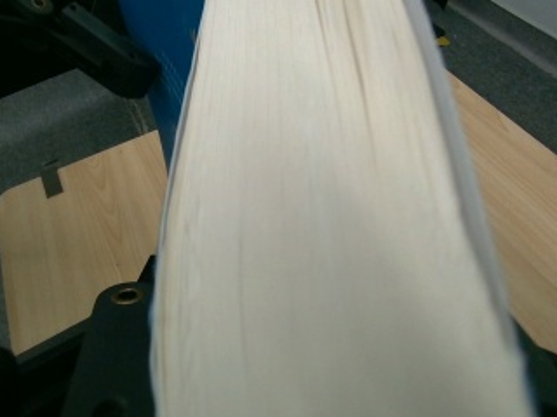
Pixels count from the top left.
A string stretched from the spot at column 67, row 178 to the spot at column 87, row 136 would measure 97 centimeters.
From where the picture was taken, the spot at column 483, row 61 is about 144 centimeters away.
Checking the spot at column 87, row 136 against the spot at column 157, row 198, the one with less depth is the spot at column 157, row 198.
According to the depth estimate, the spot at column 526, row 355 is 7 centimeters from the camera.
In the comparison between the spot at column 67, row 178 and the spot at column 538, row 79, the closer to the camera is the spot at column 67, row 178.
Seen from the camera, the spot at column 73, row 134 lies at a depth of 129 centimeters.
